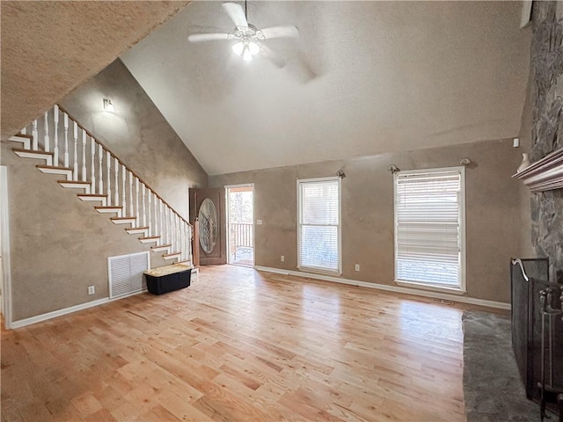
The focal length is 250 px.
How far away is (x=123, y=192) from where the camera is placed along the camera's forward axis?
4.37m

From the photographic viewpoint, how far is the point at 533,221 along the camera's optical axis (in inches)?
111

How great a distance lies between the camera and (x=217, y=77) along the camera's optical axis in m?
4.31

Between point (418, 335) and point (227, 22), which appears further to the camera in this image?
point (227, 22)

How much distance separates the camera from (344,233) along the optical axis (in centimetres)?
489

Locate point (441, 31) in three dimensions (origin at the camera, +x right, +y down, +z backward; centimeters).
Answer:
(175, -197, -275)

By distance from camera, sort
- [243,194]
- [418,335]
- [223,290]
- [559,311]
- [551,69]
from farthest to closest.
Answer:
[243,194]
[223,290]
[418,335]
[551,69]
[559,311]

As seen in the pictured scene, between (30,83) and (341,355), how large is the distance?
3.34 metres

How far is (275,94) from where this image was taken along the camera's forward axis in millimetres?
4125

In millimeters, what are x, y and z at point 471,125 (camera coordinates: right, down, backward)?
(2692, -1212, -3549)

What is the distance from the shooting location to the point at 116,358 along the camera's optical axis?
98.4 inches

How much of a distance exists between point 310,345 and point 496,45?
3833 mm

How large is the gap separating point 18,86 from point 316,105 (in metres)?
3.41

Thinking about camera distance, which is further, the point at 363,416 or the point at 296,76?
the point at 296,76

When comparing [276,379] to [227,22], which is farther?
[227,22]

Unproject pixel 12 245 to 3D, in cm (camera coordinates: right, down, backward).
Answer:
(-337, 44, -315)

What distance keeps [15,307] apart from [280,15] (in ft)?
16.3

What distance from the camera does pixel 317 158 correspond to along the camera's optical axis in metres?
5.09

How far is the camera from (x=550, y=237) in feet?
7.24

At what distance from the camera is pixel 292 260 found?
555 cm

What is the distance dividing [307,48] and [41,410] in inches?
175

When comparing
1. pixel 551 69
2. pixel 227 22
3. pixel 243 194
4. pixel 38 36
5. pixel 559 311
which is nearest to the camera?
pixel 38 36

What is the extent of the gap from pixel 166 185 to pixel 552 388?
646 cm
